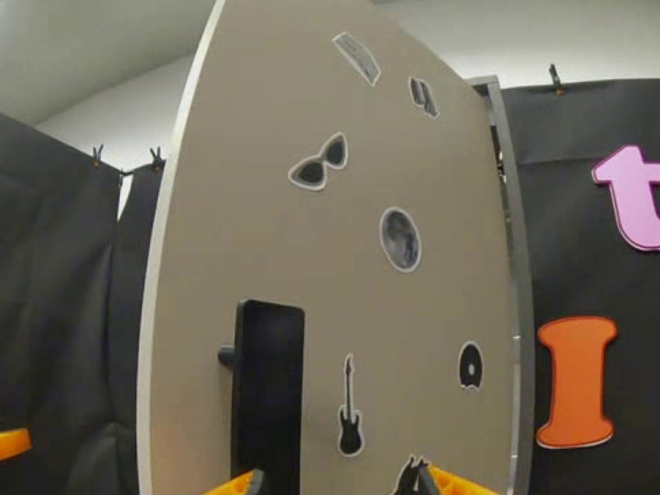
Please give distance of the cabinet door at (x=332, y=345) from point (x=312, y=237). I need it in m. The distance from the cabinet door at (x=332, y=345) to point (x=312, y=237) is 0.064 m.
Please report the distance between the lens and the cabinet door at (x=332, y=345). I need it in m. In this image, the depth of the cabinet door at (x=332, y=345) is roughly 0.217 m.
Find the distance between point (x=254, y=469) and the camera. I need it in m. Measured from the camera, point (x=254, y=469) is 0.150 m away.
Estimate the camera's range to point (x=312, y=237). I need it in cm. Looking through the camera, point (x=312, y=237) is about 22.6 cm away.
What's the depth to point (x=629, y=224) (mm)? The range from the camera to point (x=629, y=224) is 723 mm.
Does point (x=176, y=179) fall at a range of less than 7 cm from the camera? No
